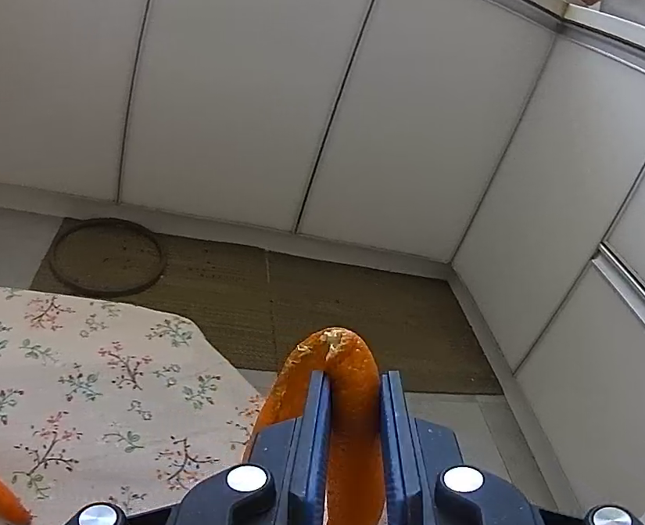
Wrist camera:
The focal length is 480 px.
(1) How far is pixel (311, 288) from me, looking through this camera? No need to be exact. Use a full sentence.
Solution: In camera coordinates, pixel (311, 288) has a depth of 107 cm.
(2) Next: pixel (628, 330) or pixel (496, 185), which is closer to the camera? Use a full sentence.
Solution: Looking at pixel (628, 330) and pixel (496, 185), what sits nearer the lens is pixel (628, 330).
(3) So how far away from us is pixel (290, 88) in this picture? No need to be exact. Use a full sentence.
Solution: Pixel (290, 88) sits 89 cm from the camera.
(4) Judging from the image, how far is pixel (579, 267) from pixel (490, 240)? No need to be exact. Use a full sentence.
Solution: The estimated distance from pixel (490, 240) to pixel (579, 267) is 30 cm.
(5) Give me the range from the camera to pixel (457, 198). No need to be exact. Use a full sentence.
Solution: Seen from the camera, pixel (457, 198) lies at a depth of 108 cm.
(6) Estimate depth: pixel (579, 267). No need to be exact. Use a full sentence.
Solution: The range from the camera to pixel (579, 267) is 75 cm.
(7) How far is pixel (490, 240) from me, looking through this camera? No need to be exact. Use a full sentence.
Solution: The distance from the camera to pixel (490, 240) is 104 cm.
